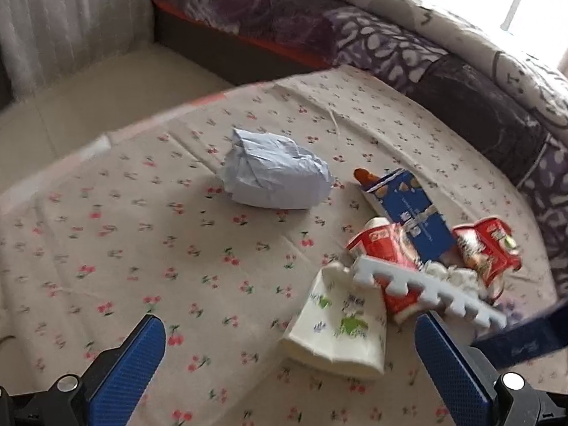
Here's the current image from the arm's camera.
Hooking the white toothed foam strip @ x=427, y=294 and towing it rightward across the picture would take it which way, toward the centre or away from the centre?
away from the centre
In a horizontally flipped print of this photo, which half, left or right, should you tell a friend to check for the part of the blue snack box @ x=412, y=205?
left
